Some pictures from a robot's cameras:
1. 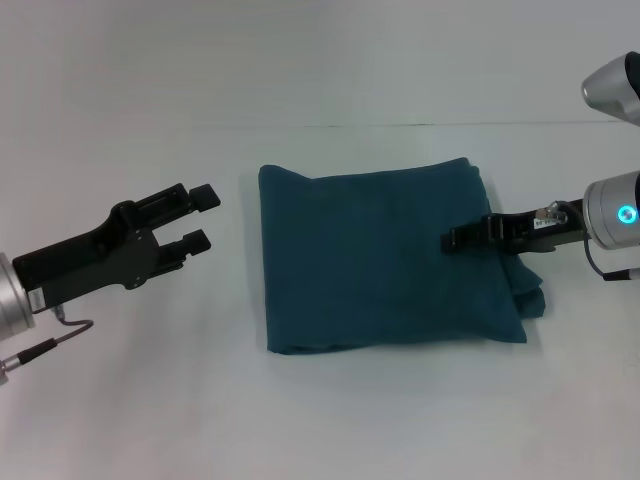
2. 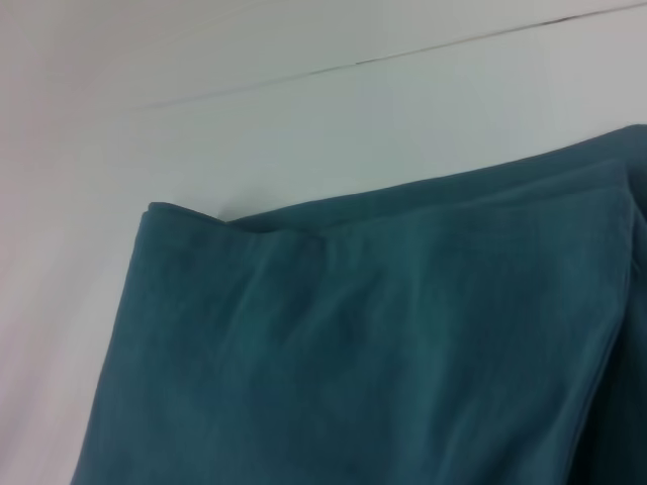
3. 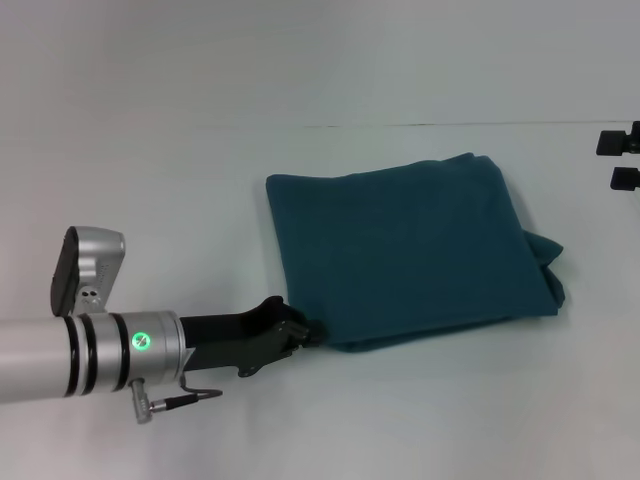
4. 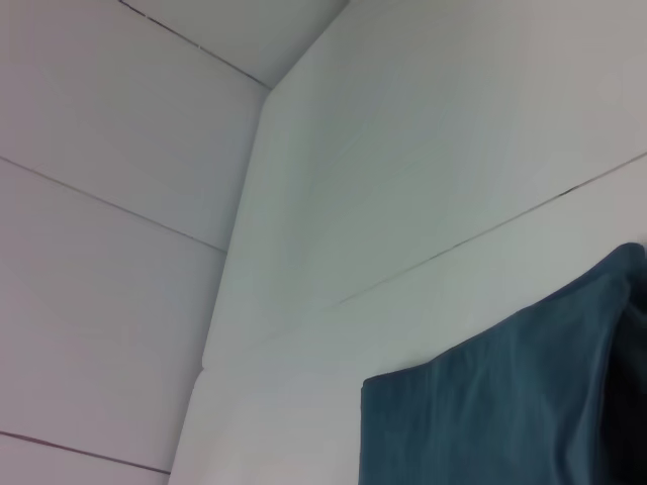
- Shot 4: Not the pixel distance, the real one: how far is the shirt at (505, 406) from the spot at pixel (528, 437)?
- The spot at pixel (528, 437) lies at a distance from the shirt at (505, 406) of about 3.6 cm.
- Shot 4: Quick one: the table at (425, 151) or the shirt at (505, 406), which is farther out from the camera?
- Of the shirt at (505, 406) and the table at (425, 151), the camera is farther from the table.
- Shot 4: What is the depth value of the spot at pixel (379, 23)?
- The camera depth at the spot at pixel (379, 23) is 90.8 cm.
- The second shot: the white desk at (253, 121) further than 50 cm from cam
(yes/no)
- No
